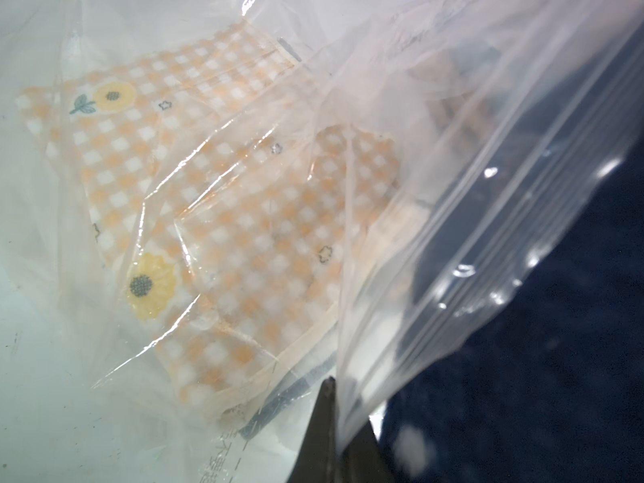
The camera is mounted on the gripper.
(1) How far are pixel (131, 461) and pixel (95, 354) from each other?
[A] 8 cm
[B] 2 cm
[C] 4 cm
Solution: A
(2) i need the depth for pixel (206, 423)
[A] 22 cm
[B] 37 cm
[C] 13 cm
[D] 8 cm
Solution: A
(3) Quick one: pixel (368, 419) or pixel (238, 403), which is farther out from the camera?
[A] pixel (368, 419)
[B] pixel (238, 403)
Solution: B
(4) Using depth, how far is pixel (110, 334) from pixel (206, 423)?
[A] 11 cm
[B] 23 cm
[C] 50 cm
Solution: A
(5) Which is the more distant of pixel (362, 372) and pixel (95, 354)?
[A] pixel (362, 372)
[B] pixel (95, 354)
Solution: B
